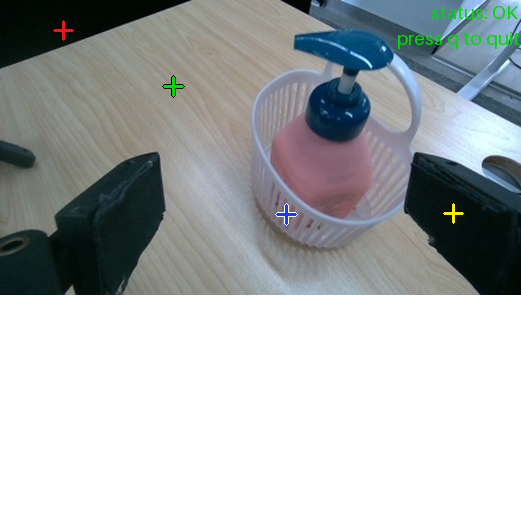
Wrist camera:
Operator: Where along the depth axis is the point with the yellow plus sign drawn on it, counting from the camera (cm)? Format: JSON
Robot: {"result_cm": 7.3}
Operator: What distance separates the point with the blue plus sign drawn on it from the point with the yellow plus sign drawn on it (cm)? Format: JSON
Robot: {"result_cm": 13.6}
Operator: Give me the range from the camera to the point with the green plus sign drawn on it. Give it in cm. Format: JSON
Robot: {"result_cm": 36.2}
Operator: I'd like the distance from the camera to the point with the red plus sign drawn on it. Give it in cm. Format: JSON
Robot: {"result_cm": 93.4}
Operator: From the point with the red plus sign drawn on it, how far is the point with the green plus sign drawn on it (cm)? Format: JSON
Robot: {"result_cm": 87.8}
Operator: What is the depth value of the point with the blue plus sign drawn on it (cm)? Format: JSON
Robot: {"result_cm": 20.1}
